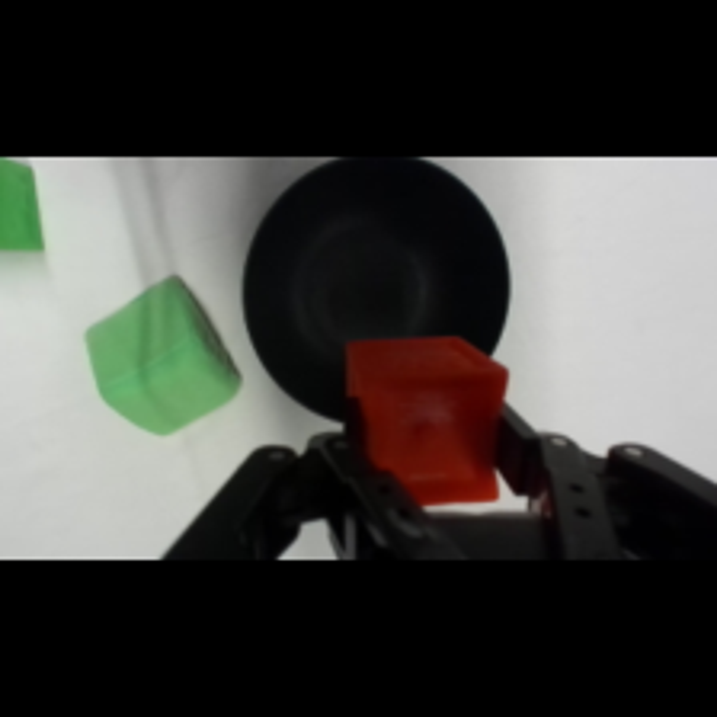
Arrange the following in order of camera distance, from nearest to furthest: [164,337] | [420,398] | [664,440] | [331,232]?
1. [420,398]
2. [164,337]
3. [331,232]
4. [664,440]

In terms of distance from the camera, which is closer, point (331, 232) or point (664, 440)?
point (331, 232)

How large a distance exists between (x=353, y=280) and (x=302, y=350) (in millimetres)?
68

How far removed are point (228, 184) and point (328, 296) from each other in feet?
0.352

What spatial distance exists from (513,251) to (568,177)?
0.234 feet

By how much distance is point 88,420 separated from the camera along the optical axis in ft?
0.997

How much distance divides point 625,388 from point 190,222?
40.5cm

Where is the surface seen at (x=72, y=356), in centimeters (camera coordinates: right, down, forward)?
(-21.7, -0.5, 29.2)

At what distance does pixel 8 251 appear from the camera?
27.1cm

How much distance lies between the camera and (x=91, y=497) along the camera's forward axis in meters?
0.318

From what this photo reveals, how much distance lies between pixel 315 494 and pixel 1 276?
1.007 feet

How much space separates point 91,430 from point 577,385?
0.418 meters

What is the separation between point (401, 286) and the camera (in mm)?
307

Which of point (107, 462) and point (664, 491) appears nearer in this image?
point (664, 491)

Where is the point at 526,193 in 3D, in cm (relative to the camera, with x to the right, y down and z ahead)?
(13.4, -13.7, 31.2)

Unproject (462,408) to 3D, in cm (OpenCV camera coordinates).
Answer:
(3.6, 1.6, 13.6)

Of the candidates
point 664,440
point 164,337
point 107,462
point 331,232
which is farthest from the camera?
point 664,440

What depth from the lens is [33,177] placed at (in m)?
0.265

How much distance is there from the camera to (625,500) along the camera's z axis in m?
0.110

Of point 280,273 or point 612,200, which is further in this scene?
point 612,200

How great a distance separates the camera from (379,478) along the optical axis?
0.095 metres

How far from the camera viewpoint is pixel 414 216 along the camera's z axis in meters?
0.279

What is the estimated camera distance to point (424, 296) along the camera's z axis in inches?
12.16
